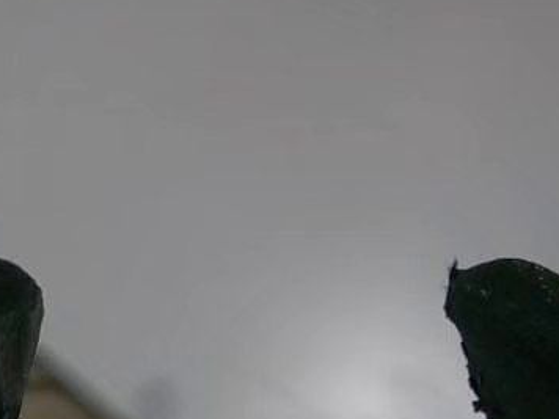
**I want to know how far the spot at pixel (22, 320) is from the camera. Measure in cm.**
The depth is 8.6 centimetres.

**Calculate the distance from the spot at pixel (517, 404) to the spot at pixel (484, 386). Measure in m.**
About 0.010 metres.

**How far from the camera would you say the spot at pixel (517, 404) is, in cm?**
Roughly 8.7 centimetres from the viewpoint.

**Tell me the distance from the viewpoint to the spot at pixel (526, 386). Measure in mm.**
The depth is 84 millimetres.

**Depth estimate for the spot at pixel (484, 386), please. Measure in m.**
Roughly 0.097 metres.

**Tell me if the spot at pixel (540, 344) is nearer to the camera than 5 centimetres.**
no

